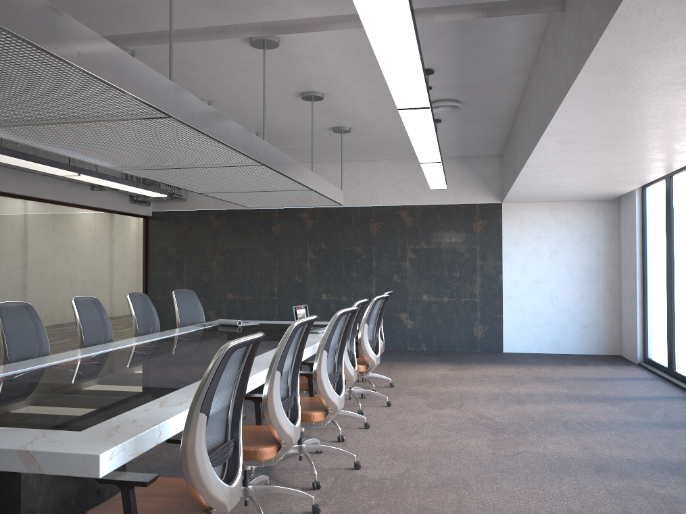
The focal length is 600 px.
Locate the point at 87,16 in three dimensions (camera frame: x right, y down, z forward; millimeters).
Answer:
(-1940, -1828, 4554)

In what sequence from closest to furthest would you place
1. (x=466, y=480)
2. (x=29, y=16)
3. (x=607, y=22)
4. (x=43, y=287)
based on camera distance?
1. (x=29, y=16)
2. (x=607, y=22)
3. (x=466, y=480)
4. (x=43, y=287)

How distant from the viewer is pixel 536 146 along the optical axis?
18.0 ft

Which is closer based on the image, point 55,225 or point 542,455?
point 542,455

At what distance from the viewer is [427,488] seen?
3.89m

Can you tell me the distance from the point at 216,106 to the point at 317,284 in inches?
177

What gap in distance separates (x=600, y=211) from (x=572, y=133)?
5.49 meters

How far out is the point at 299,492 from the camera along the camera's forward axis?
11.4 feet

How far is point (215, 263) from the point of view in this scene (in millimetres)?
11211

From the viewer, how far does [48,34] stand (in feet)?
7.78

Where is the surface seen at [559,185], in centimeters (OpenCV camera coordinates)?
(291, -96, 805)

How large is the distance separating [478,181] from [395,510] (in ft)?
24.9

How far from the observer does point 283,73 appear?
19.4ft

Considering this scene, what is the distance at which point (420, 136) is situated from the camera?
462 cm

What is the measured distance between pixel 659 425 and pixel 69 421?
498cm

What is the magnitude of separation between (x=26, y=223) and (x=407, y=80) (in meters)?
7.00

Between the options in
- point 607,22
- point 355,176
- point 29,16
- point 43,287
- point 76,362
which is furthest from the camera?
point 355,176

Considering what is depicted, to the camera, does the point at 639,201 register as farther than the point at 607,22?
Yes

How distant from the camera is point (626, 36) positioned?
2869mm

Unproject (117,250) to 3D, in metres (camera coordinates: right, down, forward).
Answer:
(-3.97, -0.12, 10.57)

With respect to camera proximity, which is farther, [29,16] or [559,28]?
[559,28]

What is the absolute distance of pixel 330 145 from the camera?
935 centimetres

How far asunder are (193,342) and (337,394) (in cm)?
194
